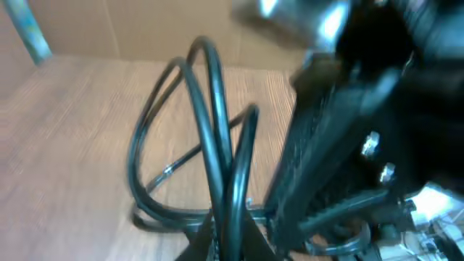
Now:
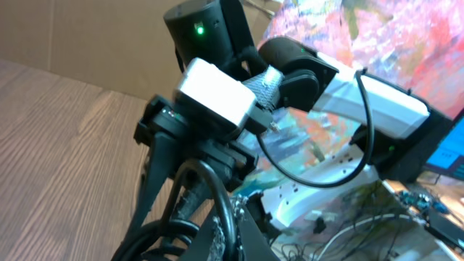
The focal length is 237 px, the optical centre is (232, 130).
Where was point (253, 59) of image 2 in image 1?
moved
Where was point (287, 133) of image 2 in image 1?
hidden
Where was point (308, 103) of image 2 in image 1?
moved
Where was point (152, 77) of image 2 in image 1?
[214, 37]
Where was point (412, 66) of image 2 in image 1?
out of view
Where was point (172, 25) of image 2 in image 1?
moved
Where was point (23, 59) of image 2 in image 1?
[97, 53]
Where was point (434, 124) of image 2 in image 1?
moved
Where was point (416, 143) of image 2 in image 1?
moved
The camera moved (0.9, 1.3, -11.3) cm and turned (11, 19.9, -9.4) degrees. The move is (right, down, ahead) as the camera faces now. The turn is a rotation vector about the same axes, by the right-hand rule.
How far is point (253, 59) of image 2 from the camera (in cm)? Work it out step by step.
In image 1: it moved, so can't triangulate
Depth ≈ 23.5 cm
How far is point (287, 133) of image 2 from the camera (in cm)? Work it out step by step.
In image 1: hidden, so can't triangulate
Depth ≈ 109.0 cm
